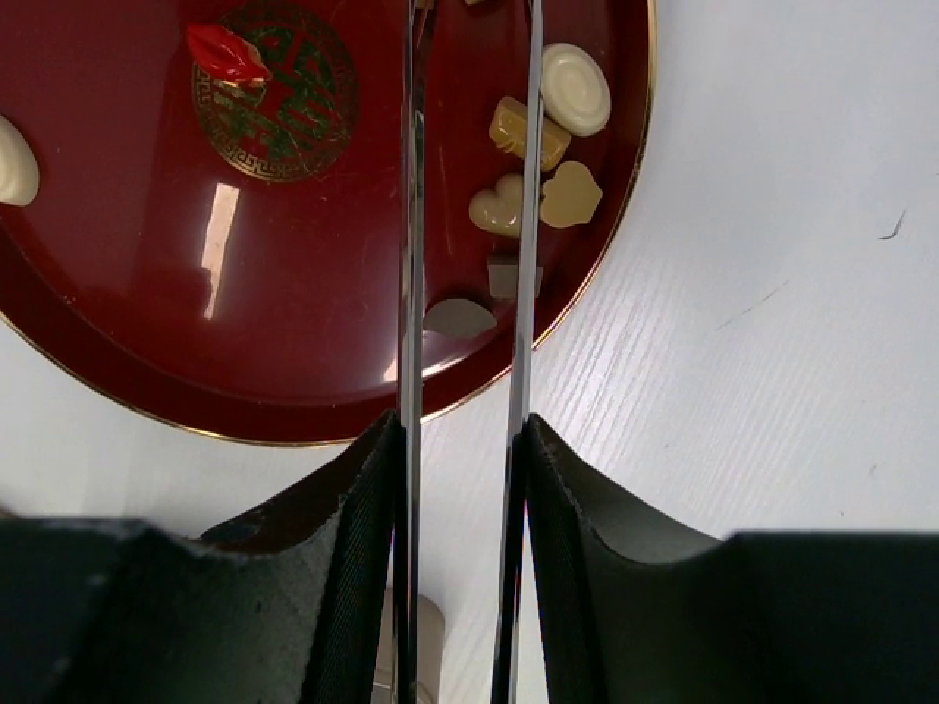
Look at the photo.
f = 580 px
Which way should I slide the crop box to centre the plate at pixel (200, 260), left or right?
Left.
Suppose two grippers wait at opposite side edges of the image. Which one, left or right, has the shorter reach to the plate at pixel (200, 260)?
Left.
